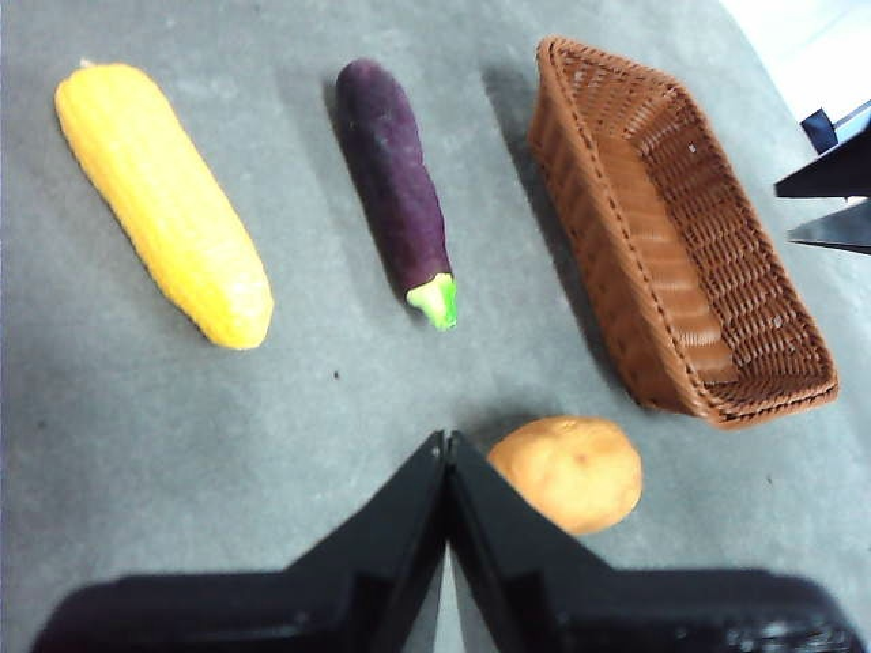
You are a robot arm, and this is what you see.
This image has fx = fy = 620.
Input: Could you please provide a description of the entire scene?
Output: A yellow corn cob and a purple eggplant with a green tip lie on a grey surface, and an empty brown woven basket stands to their right. A rounded, tan, potato-like item rests near the dark gripper fingers at the bottom of the view. Further dark, pointed parts are visible at the right edge.
Input: am i left of the yellow corn-like cob near (163, 206)
(yes/no)
Output: No.
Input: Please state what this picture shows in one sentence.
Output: The picture shows a yellow corn cob, a purple eggplant, a rounded tan item resembling a potato, and an empty brown woven basket on a grey surface, with dark gripper fingers in view.
Input: Is the closest approach of the TCP's axis to the purple eggplant near (396, 185) within 1.5 cm? (yes/no)
Output: No.
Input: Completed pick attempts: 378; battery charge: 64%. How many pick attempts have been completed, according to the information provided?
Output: A total of 378 pick attempts have been completed.
Input: Tell me the distance from the viewpoint to the purple eggplant near (396, 185). Give it in cm. Number only.
Output: 32.9
Input: Would the gripper still be short of the yellow corn-like cob near (163, 206) after advancing 6.7 cm in the direction it points? (yes/no)
Output: Yes.
